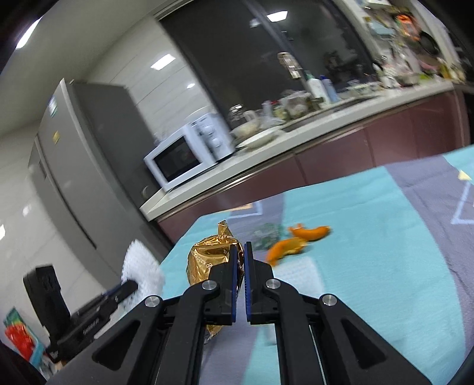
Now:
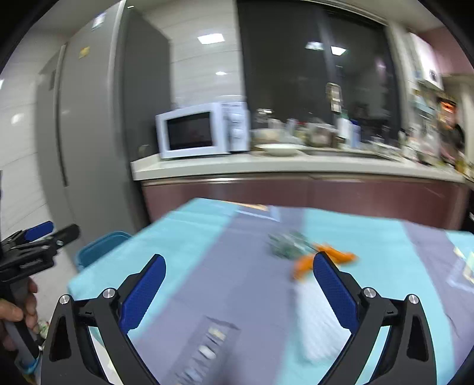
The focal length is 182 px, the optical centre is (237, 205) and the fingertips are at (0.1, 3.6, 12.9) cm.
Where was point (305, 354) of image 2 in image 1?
[271, 338]
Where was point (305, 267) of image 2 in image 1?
[275, 256]
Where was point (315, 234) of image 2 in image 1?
[293, 216]
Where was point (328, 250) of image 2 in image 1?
[298, 232]
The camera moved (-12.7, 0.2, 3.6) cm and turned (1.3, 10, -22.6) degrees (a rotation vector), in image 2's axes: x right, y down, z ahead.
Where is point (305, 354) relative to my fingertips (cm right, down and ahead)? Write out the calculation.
Same point in image 1: (271, 338)
Lens distortion: too large to triangulate
Estimated depth ~ 13.5 cm
Right of the camera ~ 7.2 cm
Down from the camera ~ 15.8 cm
From the fingertips = (right, down, depth) - fingertips = (7.2, 15.8, 13.5) - (0.1, 3.6, 12.9) = (7.1, 12.2, 0.6) cm
Between the fingers? no
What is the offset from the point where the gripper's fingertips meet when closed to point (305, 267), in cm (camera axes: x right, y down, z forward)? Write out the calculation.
Same point in image 1: (275, 256)
Lens distortion: too large to triangulate
Estimated depth ~ 24.5 cm
Right of the camera ~ 10.1 cm
Down from the camera ~ 9.1 cm
From the fingertips = (right, down, depth) - fingertips = (10.1, 9.1, 24.5) - (0.1, 3.6, 12.9) = (10.0, 5.5, 11.6) cm
Between the fingers? no
